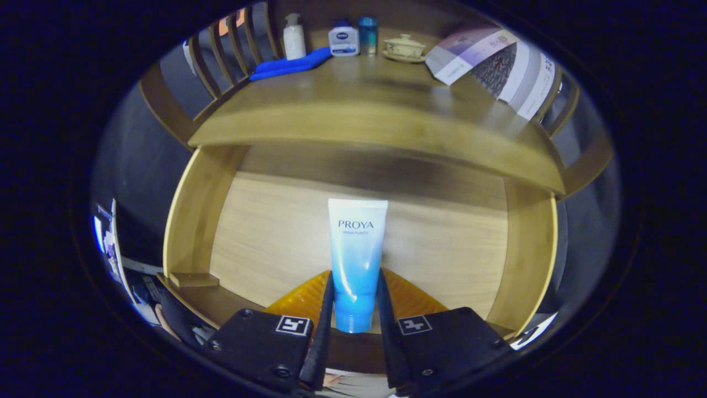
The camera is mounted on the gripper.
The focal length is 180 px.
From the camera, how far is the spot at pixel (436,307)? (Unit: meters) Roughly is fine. 0.08 m
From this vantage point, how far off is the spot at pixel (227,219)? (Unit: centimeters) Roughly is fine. 18 cm
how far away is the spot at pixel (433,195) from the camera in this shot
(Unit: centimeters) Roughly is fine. 20 cm
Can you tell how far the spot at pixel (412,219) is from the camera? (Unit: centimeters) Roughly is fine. 19 cm
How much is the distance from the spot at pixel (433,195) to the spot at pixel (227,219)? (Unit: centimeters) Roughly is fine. 26 cm
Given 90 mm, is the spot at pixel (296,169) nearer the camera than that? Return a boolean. false
